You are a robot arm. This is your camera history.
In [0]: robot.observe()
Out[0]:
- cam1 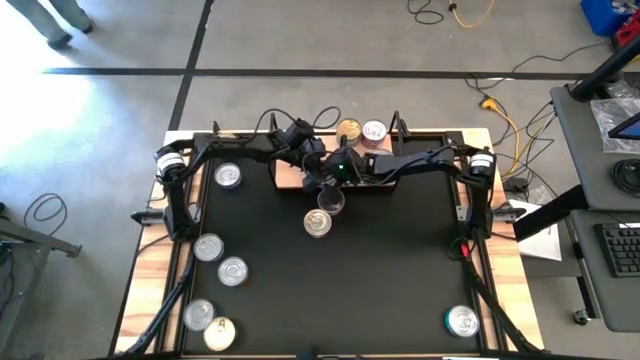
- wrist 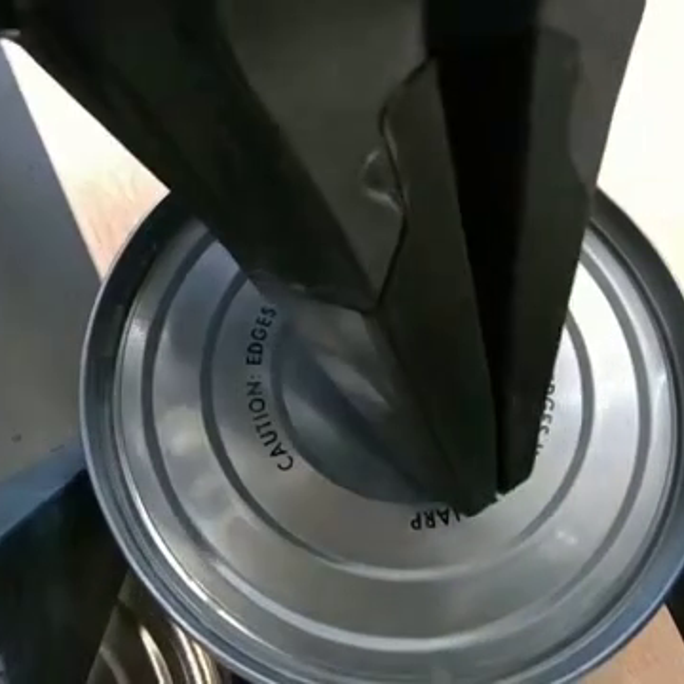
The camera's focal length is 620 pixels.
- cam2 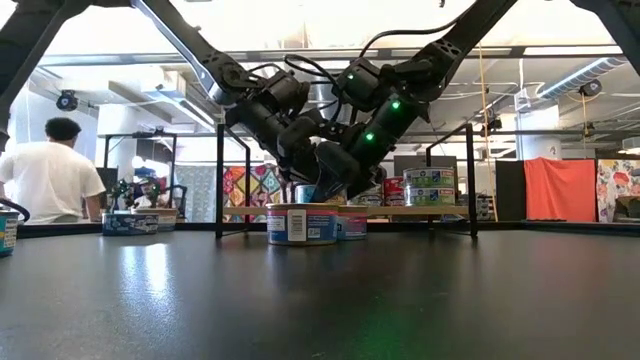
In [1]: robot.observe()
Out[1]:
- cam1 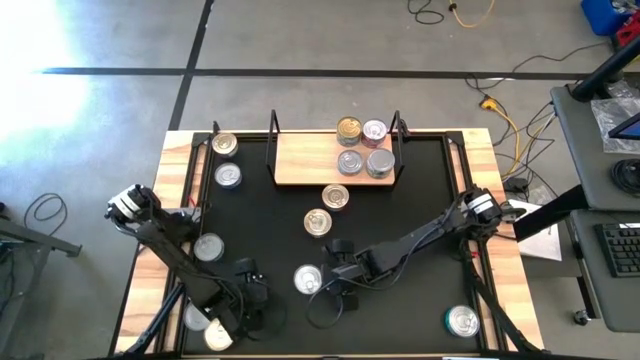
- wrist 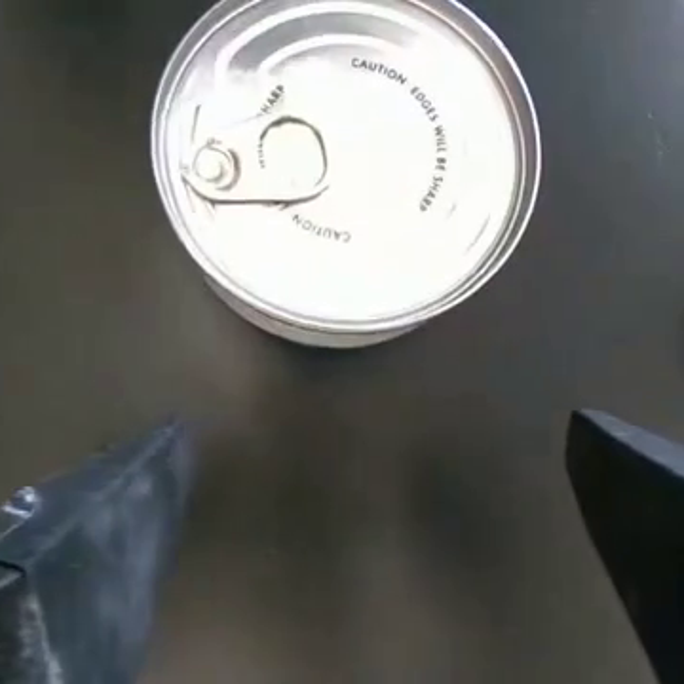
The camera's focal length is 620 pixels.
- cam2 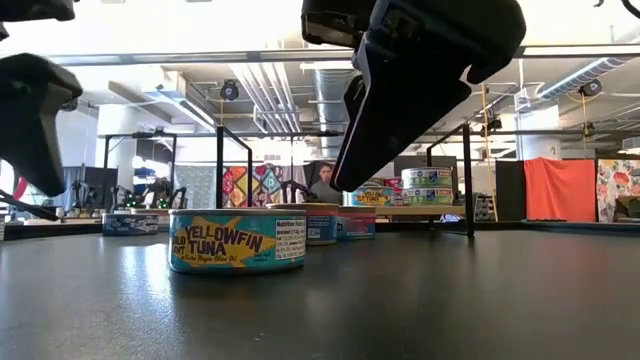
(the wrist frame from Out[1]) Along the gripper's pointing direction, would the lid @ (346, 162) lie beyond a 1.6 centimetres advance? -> yep
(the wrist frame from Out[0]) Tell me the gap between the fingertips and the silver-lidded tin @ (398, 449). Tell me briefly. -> I'd put it at 3.5 centimetres.
